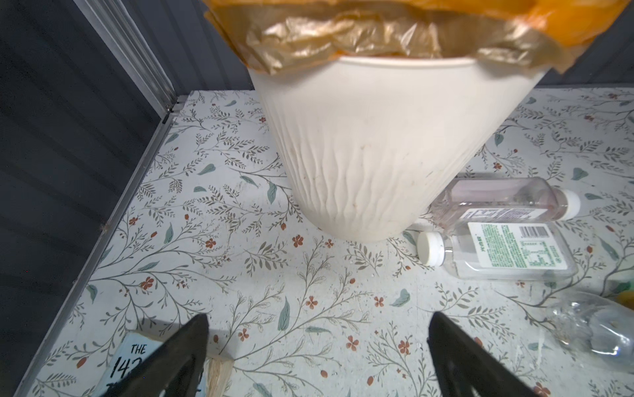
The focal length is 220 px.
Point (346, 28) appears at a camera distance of 9.2 cm.
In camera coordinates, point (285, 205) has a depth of 35.0 cm.
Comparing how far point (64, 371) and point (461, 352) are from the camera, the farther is point (64, 371).
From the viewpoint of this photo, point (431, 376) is 23.6 cm away.
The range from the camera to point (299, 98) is 13.5 cm.
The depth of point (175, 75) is 50.5 cm.
